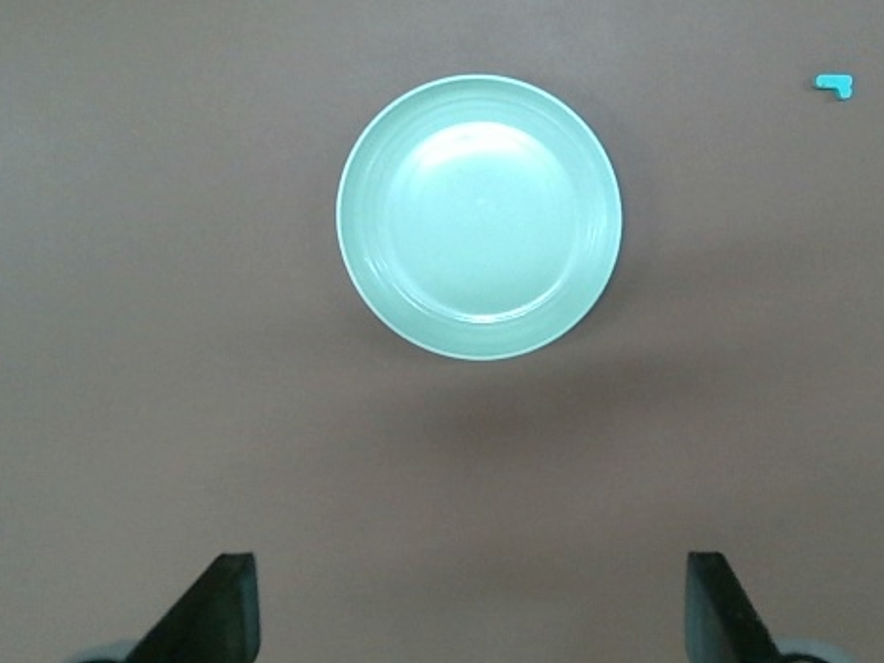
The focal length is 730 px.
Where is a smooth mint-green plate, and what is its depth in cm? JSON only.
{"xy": [479, 190], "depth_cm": 51.8}
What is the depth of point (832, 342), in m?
0.541
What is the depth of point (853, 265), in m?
0.531
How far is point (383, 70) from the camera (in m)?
0.509
